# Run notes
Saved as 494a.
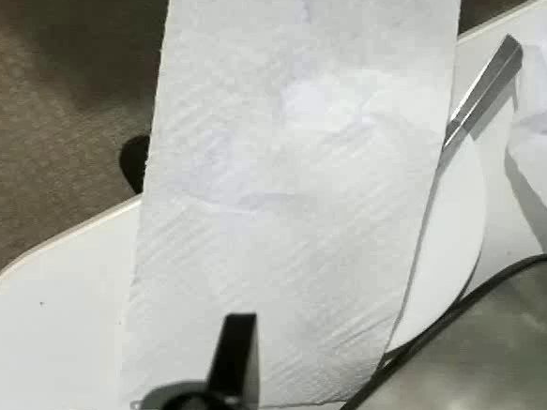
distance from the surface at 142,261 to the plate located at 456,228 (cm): 19
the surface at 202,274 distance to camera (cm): 39
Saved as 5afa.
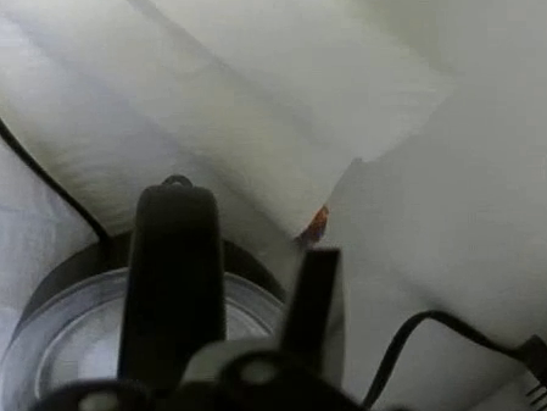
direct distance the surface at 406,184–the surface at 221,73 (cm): 12
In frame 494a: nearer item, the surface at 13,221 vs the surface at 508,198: surface at 508,198
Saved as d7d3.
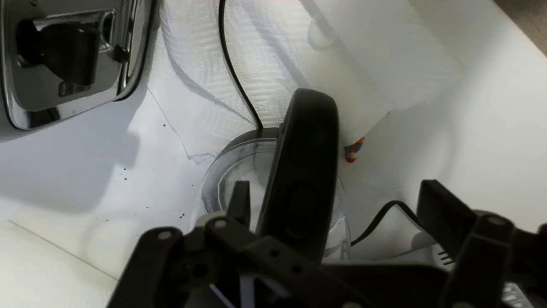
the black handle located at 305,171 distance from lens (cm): 20
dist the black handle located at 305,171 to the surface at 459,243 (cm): 9
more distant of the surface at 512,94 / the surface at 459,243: surface at 512,94
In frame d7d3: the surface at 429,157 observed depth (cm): 36
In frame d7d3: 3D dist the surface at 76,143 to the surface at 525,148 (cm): 52
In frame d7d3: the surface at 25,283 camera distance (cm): 39
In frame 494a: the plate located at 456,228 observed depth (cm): 41
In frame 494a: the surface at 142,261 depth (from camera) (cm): 38
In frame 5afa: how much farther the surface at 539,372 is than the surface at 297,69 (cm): 7
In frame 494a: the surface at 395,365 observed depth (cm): 42
